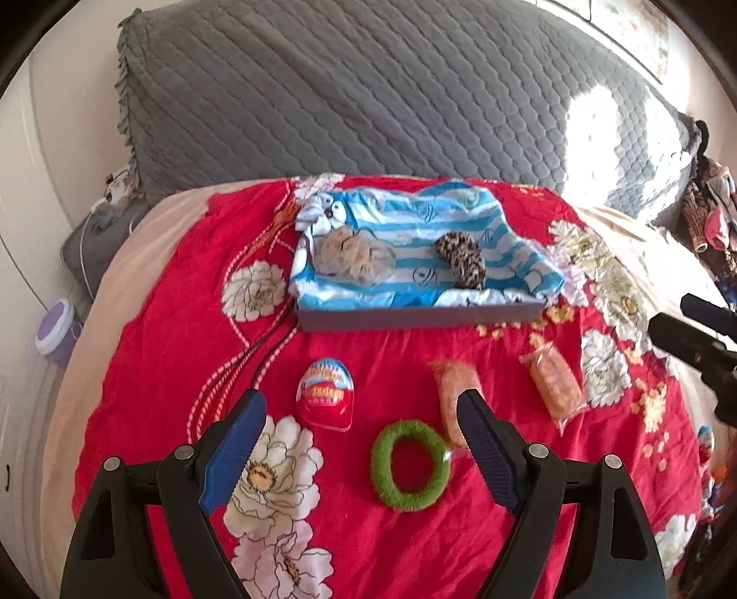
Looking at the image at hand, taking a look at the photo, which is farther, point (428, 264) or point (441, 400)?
point (428, 264)

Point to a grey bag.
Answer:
[96, 237]

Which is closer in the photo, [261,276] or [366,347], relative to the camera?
[366,347]

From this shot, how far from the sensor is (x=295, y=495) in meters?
0.211

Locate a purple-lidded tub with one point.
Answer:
(55, 325)

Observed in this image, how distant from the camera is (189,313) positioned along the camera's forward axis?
12.71 inches

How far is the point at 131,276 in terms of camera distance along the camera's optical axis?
0.378m

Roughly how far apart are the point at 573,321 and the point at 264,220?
0.505m

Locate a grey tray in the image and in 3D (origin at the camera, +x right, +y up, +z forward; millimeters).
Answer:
(414, 317), at (56, -3, 309)

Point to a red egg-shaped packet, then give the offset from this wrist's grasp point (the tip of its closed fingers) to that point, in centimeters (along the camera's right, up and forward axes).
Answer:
(325, 393), offset (-3.2, -3.3, 10.6)

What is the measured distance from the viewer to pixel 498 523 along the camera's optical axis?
0.184m

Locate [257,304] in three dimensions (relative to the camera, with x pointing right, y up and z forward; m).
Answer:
(-0.133, 0.013, 0.342)

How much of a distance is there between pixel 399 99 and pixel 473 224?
1.175ft

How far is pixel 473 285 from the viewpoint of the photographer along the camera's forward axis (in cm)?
32.5

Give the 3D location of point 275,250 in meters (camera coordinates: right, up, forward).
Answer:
(-0.129, 0.094, 0.398)

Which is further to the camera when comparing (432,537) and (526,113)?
(526,113)

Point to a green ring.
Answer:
(409, 464)

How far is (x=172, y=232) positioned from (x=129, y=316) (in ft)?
0.702

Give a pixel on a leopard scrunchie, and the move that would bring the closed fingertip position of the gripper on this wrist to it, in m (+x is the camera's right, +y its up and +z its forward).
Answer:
(463, 260), offset (0.122, 0.102, 0.200)

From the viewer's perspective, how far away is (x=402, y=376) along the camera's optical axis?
29.0 centimetres

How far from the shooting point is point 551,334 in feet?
1.004

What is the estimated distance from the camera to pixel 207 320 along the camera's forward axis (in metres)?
0.322

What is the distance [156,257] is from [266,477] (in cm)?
42.4
